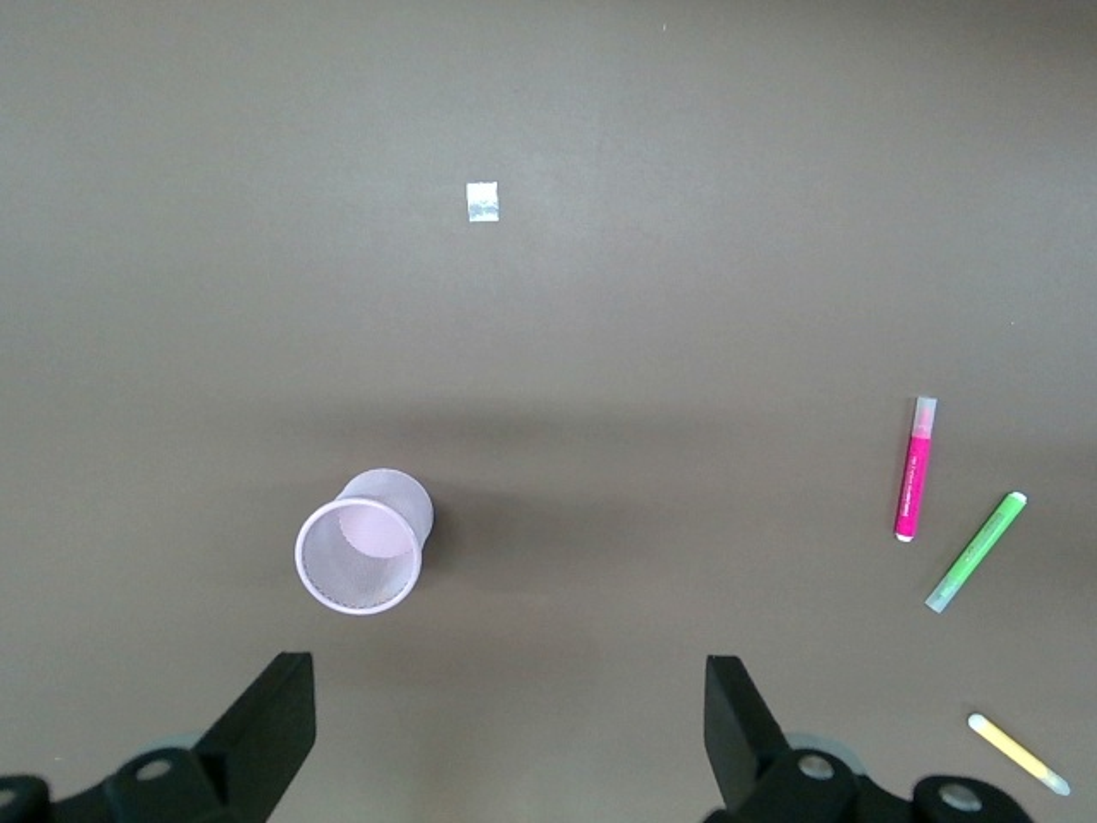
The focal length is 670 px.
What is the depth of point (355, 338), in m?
0.55
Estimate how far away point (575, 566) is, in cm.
59.8
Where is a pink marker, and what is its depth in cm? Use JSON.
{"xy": [914, 468], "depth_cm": 58.6}
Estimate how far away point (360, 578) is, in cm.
53.9
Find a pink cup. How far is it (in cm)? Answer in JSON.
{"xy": [364, 542], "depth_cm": 57.7}
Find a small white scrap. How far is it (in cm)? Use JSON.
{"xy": [484, 204], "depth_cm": 53.2}
